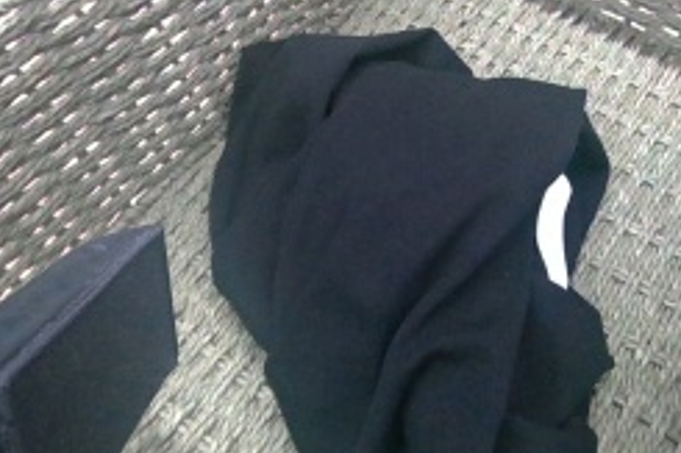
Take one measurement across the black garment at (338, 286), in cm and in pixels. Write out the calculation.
Real span ≈ 12.5 cm
Edge pixels: (221, 288), (555, 283)
Span in the image = √((555 − 221)² + (288 − 283)²) = 334 px
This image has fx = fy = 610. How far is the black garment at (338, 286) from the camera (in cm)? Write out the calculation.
Depth = focal length × real span / span in the image = 610 × 12.5 / 334 = 22.8 cm
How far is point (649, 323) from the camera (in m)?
0.246
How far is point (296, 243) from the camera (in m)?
0.210
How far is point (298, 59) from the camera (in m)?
0.263
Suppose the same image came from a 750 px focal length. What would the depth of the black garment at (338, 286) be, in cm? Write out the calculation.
Depth = focal length × real span / span in the image = 750 × 12.5 / 334 = 28.1 cm
